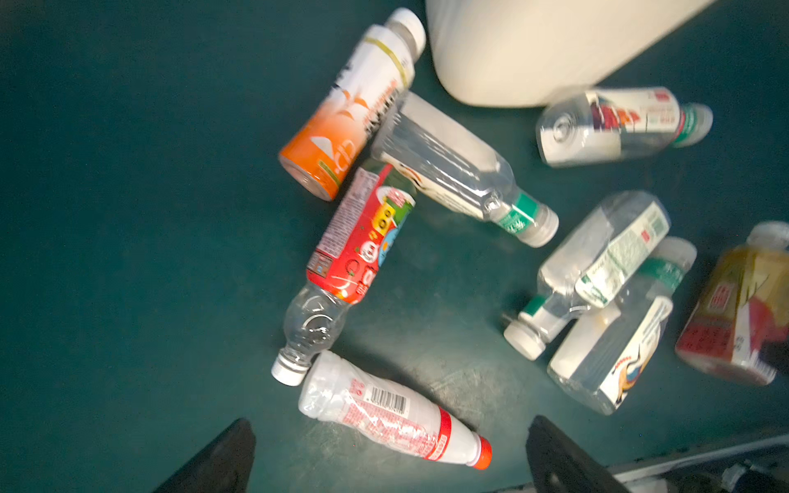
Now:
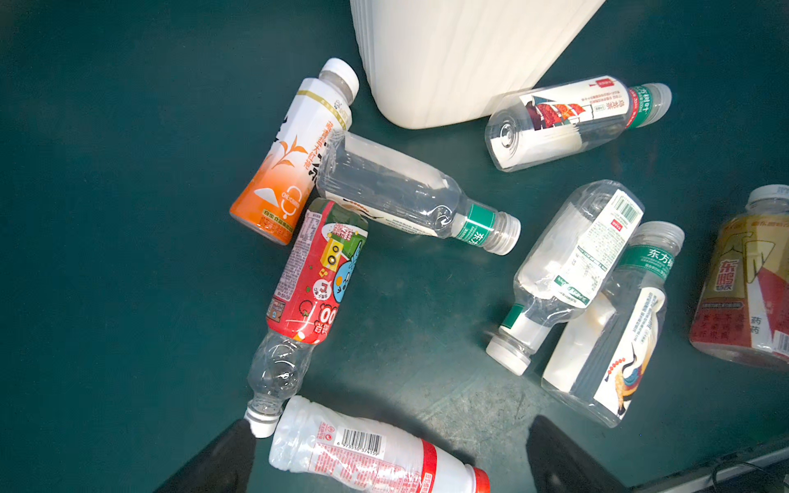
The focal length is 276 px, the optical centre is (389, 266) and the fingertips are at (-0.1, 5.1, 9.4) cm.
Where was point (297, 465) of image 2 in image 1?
[327, 414]
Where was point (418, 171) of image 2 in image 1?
[473, 149]
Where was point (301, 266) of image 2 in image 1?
[353, 225]
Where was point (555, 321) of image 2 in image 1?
[574, 315]
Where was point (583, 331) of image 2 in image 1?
[590, 328]
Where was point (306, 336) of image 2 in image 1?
[349, 295]
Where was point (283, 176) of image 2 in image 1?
[341, 128]
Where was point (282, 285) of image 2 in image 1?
[329, 241]
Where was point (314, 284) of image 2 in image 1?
[363, 245]
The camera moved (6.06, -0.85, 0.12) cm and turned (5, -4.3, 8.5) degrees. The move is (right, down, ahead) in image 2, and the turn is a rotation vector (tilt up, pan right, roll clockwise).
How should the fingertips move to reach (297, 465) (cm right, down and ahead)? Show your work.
Same point in image 1: (327, 414)
Lens distortion: small
Corrected for the turn = (327, 414) rotated by (-5, 4.3, -8.5) degrees = (371, 451)
Parallax in x = 371 - 297 = 74 px
Pixels from centre = 371 - 389 = -18 px
Depth = (focal length * move right - pixels from centre * move ahead) / parallax = (276 * 6.06 - (-18) * 0.12) / 74 = (1672.56 - (-2.16)) / 74 = 1674.72 / 74 = 22.6 cm
Right of the camera ~ -7.6 cm
Down from the camera ~ 15.1 cm
Offset = (right, down, depth) - fingertips = (-7.6, 15.1, 22.6) - (-0.1, 5.1, 9.4) = (-7.5, 10.0, 13.2) cm
Is that point where the fingertips would close? no
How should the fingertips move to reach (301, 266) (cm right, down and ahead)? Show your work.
Same point in image 1: (353, 225)
Lens distortion: small
Corrected for the turn = (353, 225) rotated by (-5, 4.3, -8.5) degrees = (370, 254)
Parallax in x = 370 - 301 = 69 px
Pixels from centre = 370 - 389 = -19 px
Depth = (focal length * move right - pixels from centre * move ahead) / parallax = (276 * 6.06 - (-19) * 0.12) / 69 = (1672.56 - (-2.28)) / 69 = 1674.84 / 69 = 24.3 cm
Right of the camera = (x - centre x) * depth / focal length = (301 - 389) * 24.3 / 276 = -7.7 cm
Down from the camera = (y - centre y) * depth / focal length = (266 - 266) * 24.3 / 276 = 0.0 cm
Offset = (right, down, depth) - fingertips = (-7.7, 0.0, 24.3) - (-0.1, 5.1, 9.4) = (-7.6, -5.1, 14.9) cm
Is that point where the fingertips would close? no
